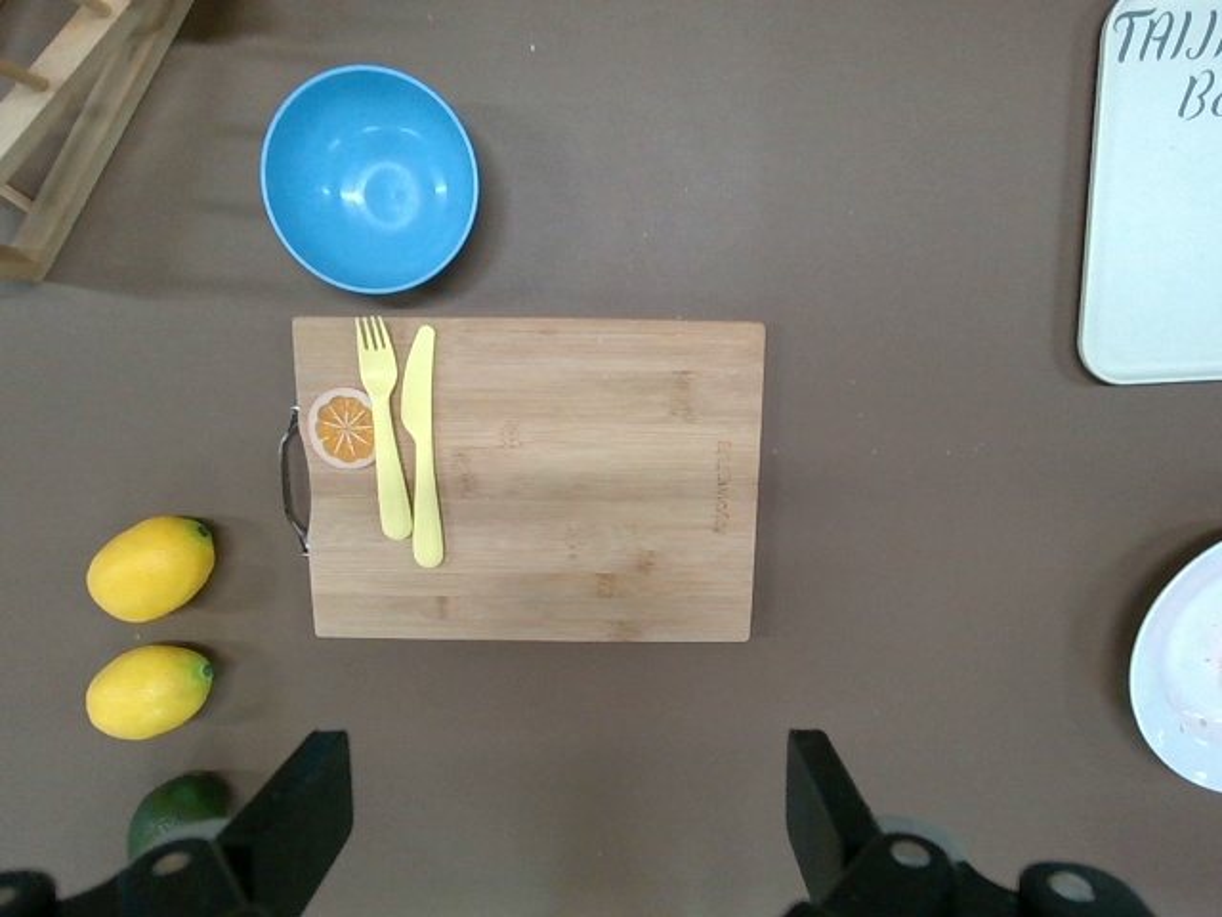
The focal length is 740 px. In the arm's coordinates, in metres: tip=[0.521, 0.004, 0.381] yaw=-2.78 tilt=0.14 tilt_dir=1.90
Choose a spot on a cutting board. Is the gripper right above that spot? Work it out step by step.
Cutting board: at (600, 440)
Where the gripper would land: (604, 436)
Offset right in the picture ≈ -0.003 m
Offset up in the picture ≈ -0.003 m
Picture right, in the arm's axes = (cos(yaw), sin(yaw)) = (cos(-2.78), sin(-2.78)) = (-0.935, -0.354)
Picture up, in the arm's axes = (-sin(yaw), cos(yaw)) = (0.354, -0.935)
Move = offset right × picture right + offset up × picture up = -0.003 × (-0.935, -0.354) + (-0.003) × (0.354, -0.935) = (0.002, 0.004) m
Target = tip + move = (0.521, 0.004) + (0.002, 0.004) = (0.523, 0.008) m
Distance to move = √(0.002² + 0.004²) = 0.004 m
Lined up (within 0.02 m)? 0.004 < 0.02, so yes
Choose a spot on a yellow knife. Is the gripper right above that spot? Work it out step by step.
Yellow knife: at (417, 373)
Where the gripper would land: (604, 436)
Offset right in the picture ≈ -0.128 m
Offset up in the picture ≈ 0.048 m
Picture right, in the arm's axes = (cos(yaw), sin(yaw)) = (cos(-2.78), sin(-2.78)) = (-0.935, -0.354)
Picture up, in the arm's axes = (-sin(yaw), cos(yaw)) = (0.354, -0.935)
Move = offset right × picture right + offset up × picture up = -0.128 × (-0.935, -0.354) + 0.048 × (0.354, -0.935) = (0.137, 0.000) m
Target = tip + move = (0.521, 0.004) + (0.137, 0.000) = (0.658, 0.004) m
Distance to move = √(0.137² + 0.000²) = 0.137 m
Lined up (within 0.02 m)? 0.137 ≥ 0.02, so no
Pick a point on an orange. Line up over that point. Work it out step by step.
Orange: at (340, 411)
Where the gripper would land: (604, 436)
Offset right in the picture ≈ -0.184 m
Offset up in the picture ≈ 0.023 m
Picture right, in the arm's axes = (cos(yaw), sin(yaw)) = (cos(-2.78), sin(-2.78)) = (-0.935, -0.354)
Picture up, in the arm's axes = (-sin(yaw), cos(yaw)) = (0.354, -0.935)
Move = offset right × picture right + offset up × picture up = -0.184 × (-0.935, -0.354) + 0.023 × (0.354, -0.935) = (0.180, 0.044) m
Target = tip + move = (0.521, 0.004) + (0.180, 0.044) = (0.701, 0.048) m
Distance to move = √(0.180² + 0.044²) = 0.185 m
Already lined up (within 0.02 m)? 0.185 ≥ 0.02, so no
